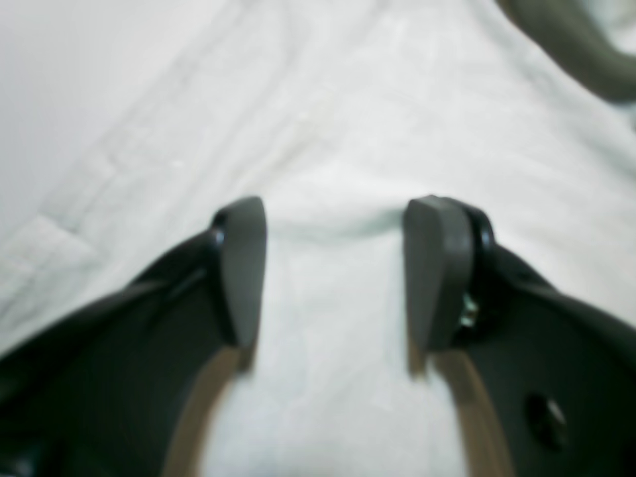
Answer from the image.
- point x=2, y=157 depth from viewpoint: 135mm
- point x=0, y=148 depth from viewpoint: 135mm
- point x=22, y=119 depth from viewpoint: 137mm
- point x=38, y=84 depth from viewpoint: 140mm
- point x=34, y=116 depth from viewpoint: 138mm
